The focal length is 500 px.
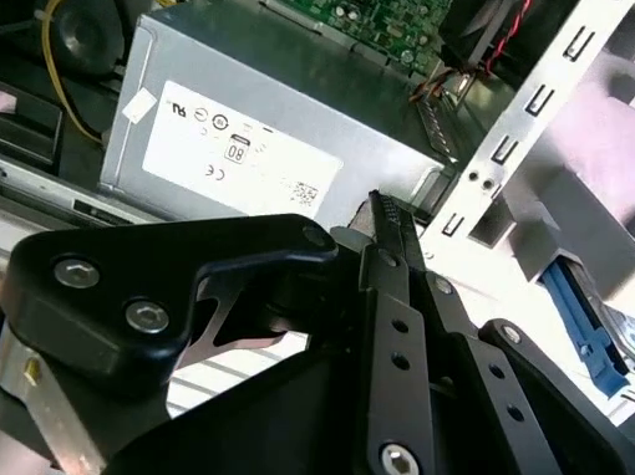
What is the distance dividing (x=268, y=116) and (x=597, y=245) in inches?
8.19

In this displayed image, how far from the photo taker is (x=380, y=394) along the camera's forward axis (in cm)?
7.5

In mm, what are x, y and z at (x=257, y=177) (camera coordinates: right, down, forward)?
(-26, -26, 219)

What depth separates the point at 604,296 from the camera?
0.25 meters

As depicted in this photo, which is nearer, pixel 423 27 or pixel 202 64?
pixel 202 64

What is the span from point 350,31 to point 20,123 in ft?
0.64

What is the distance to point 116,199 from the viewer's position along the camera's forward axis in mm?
227

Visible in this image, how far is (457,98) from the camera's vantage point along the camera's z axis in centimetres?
29.5

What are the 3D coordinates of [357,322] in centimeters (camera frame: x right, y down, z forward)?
(0.8, 1.7, 9.8)

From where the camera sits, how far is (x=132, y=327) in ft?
0.25

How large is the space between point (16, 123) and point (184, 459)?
20.8 cm

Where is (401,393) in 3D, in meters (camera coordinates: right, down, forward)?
(0.013, 0.025, 0.077)

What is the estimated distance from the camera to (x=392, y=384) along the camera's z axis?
0.08 m

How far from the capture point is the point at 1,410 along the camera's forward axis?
9.0 cm

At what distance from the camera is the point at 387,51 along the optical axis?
1.050 ft

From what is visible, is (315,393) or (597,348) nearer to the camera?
(315,393)

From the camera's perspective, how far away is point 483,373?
91 millimetres

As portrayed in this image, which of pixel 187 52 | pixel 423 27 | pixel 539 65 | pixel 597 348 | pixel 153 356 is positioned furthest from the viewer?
pixel 423 27

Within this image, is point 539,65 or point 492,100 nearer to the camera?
point 539,65

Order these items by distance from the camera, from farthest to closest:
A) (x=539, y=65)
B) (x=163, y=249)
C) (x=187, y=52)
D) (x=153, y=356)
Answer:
(x=187, y=52)
(x=539, y=65)
(x=163, y=249)
(x=153, y=356)

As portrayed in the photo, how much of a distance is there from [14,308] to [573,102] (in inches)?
14.13

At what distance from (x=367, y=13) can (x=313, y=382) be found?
28.3 centimetres

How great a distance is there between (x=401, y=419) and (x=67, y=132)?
26.0 cm
